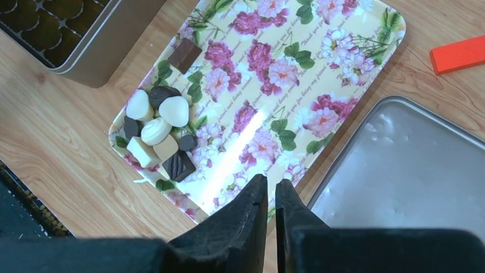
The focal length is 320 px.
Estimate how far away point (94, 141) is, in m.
0.388
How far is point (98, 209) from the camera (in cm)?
37.6
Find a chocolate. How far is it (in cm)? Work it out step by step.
Pixel: (162, 93)
Edges: (149, 101), (173, 87)
Size in the image = √((173 − 149)² + (101 − 87)²) = 28 px
Real size ≈ 3.0 cm
Distance = focal length × real size ÷ size in the image = 320 × 3.0 ÷ 28 = 34.3 cm
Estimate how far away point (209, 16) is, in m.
0.375
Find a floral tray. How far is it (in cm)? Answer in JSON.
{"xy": [297, 37], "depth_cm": 34.9}
